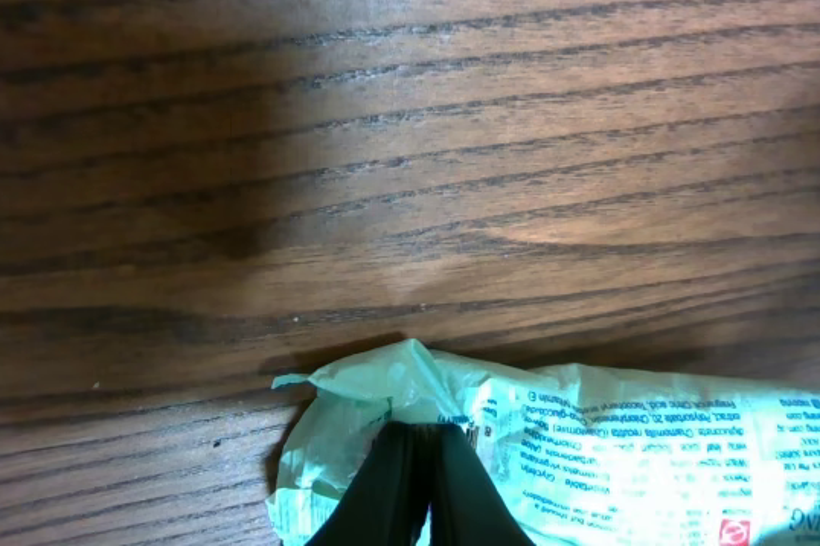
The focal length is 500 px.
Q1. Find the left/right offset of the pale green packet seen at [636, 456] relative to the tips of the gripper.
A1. Right 4.3 centimetres

